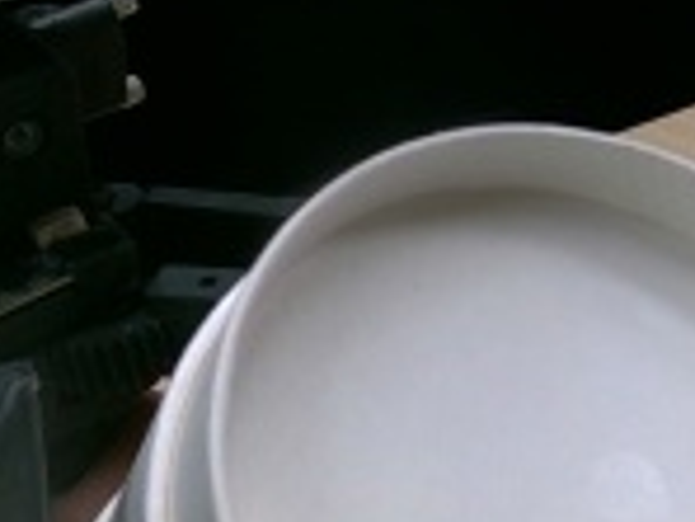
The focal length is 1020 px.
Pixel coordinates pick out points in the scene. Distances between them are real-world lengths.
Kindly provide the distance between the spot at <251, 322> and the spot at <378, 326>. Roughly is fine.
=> I'd say 1 cm.
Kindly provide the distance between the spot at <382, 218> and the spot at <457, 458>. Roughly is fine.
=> I'd say 2 cm.
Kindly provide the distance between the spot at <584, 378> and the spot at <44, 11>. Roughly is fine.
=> I'd say 14 cm.
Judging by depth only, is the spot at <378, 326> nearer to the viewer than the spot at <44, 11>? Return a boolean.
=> true
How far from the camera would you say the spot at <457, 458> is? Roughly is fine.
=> Its depth is about 8 cm.
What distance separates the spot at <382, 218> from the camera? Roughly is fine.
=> 9 cm or so.
